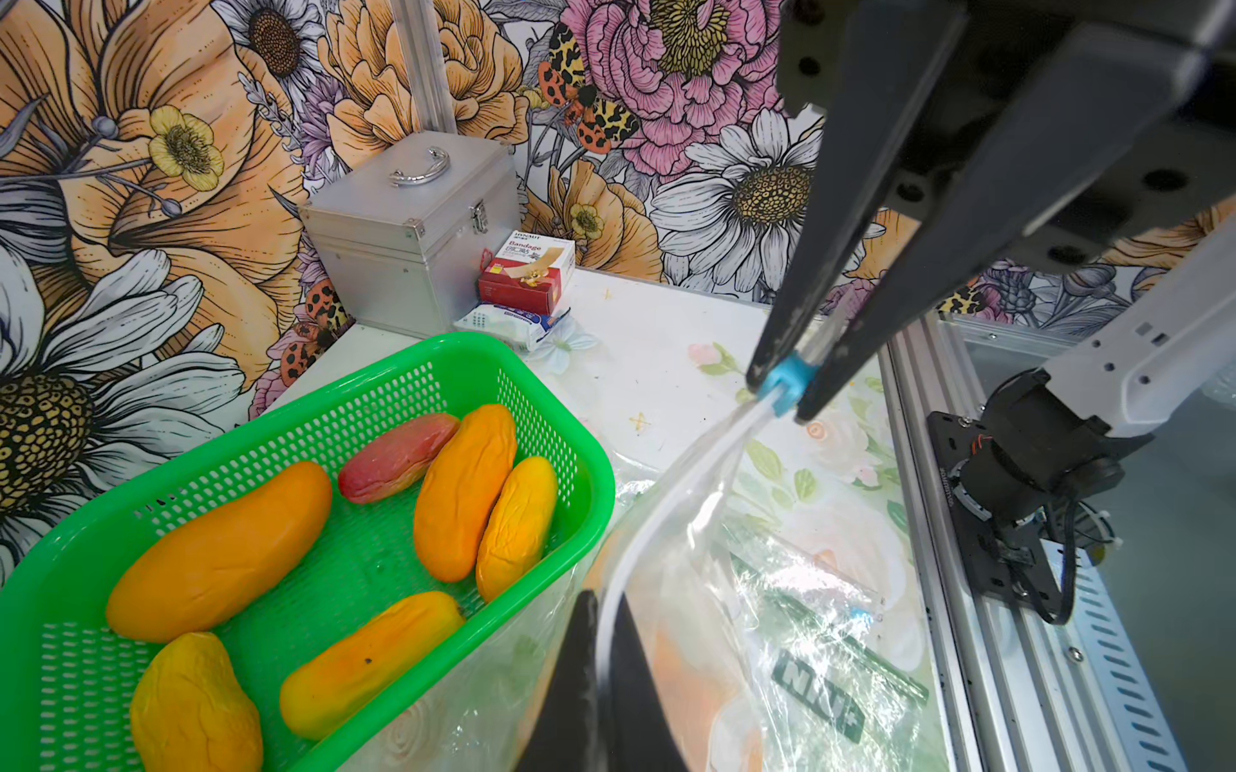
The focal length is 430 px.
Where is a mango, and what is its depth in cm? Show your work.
Location: (216, 564)
Edge pixels: (199, 516), (249, 604)
Apparent size = √((249 − 199)² + (604 − 516)²) = 101 px
Physical size ≈ 7.6 cm
Distance = focal length × physical size / apparent size = 430 × 7.6 / 101 = 32.4 cm
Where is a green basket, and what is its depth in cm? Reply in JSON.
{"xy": [293, 631], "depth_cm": 35.4}
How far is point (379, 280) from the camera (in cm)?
54.1
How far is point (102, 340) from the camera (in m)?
0.36
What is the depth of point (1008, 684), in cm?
34.8
